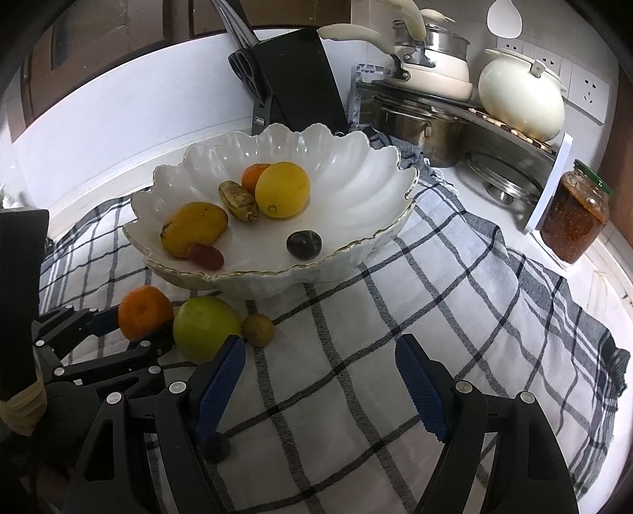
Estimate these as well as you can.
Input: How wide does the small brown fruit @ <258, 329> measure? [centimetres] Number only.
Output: 2.4
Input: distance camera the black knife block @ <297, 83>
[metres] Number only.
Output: 0.283
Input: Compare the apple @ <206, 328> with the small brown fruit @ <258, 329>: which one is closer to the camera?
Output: apple
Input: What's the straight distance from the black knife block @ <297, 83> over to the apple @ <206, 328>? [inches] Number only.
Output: 13.8
